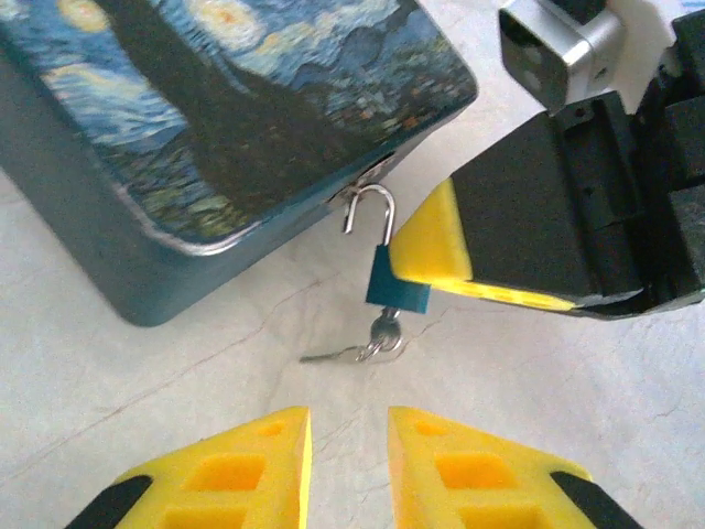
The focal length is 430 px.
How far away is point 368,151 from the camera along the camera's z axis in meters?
0.133

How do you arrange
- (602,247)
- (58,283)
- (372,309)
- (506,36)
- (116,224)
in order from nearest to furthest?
(116,224) < (602,247) < (58,283) < (506,36) < (372,309)

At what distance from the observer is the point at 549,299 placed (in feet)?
0.425

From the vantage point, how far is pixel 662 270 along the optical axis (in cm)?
11.3

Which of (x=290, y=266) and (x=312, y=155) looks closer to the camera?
(x=312, y=155)

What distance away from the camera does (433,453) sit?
6.9 cm

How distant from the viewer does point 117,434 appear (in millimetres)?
139

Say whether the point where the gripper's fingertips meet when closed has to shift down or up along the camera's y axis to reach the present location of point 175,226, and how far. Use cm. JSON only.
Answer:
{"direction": "up", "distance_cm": 4.4}

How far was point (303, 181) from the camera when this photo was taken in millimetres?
119

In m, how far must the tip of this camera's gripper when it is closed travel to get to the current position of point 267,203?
0.058

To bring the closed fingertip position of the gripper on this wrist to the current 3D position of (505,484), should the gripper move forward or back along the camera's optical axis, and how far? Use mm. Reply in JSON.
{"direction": "back", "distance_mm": 27}

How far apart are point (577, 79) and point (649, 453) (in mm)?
263

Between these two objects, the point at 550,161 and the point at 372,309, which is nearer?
the point at 550,161

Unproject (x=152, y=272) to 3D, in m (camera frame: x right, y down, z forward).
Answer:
(-0.049, 0.002, 0.109)

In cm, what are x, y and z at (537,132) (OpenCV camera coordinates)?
(5.9, -4.1, 13.2)

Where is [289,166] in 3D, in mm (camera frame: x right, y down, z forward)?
(-16, -27, 118)

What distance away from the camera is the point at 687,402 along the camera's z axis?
1.126 ft

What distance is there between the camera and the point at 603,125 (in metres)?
0.130

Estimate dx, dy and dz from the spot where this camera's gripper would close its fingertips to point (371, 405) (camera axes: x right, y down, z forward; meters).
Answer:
(0.011, 0.027, 0.099)

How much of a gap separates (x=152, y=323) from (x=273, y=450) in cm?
9.7

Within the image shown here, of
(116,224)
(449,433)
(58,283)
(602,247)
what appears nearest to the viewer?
(449,433)

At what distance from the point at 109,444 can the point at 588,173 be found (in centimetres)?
17.1

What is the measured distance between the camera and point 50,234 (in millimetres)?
151

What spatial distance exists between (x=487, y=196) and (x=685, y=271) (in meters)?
0.054

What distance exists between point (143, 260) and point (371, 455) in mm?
127

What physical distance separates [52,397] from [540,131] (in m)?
0.172

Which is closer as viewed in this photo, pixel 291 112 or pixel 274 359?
pixel 291 112
